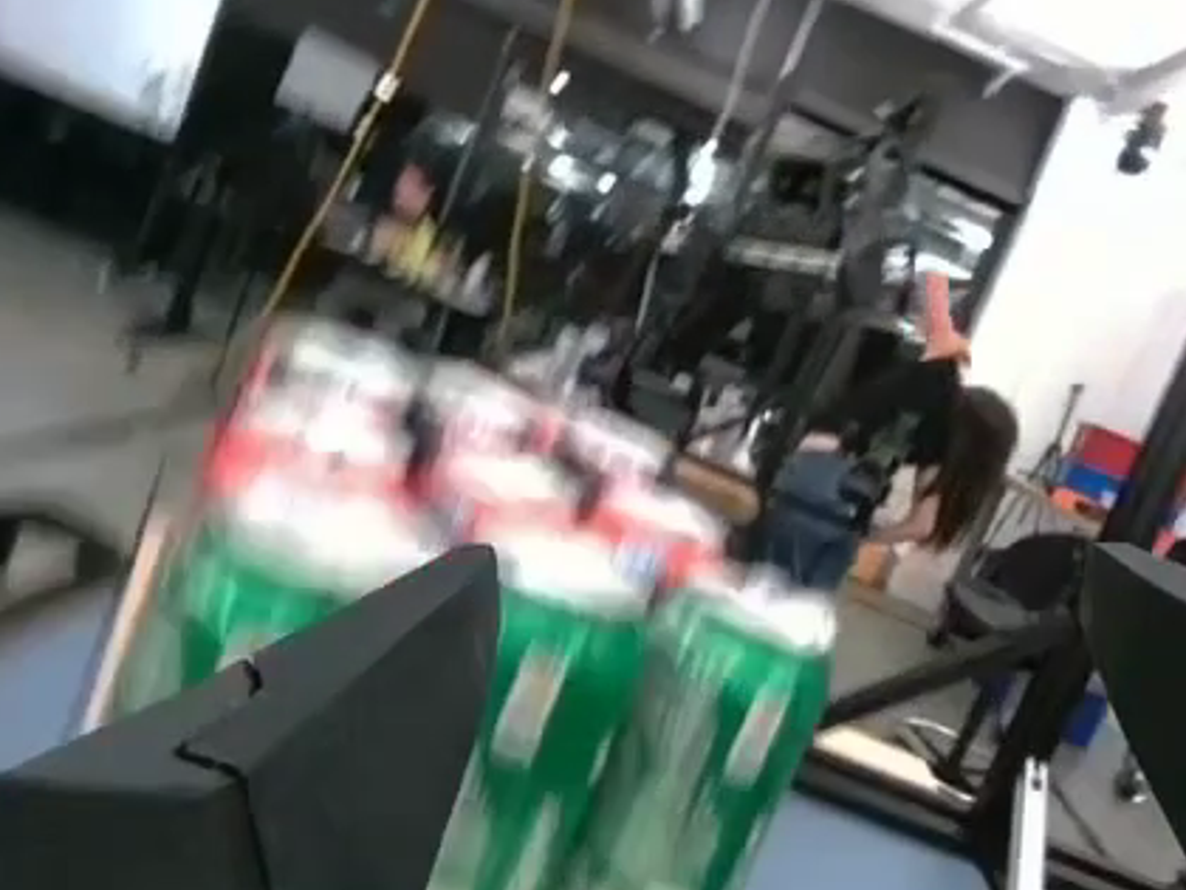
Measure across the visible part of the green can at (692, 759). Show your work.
True span: about 5.4 cm
Edges: (622, 736), (786, 790)
Span in pixels = sqrt((786 - 622)^2 + (790 - 736)^2) = 173 px
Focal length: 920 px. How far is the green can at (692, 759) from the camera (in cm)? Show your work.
Depth = focal length * true span / span in pixels = 920 * 5.4 / 173 = 28.7 cm
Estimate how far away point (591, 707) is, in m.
0.252
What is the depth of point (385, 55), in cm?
388.8
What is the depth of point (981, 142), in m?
4.243
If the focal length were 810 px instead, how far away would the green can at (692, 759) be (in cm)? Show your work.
Depth = focal length * true span / span in pixels = 810 * 5.4 / 173 = 25.3 cm
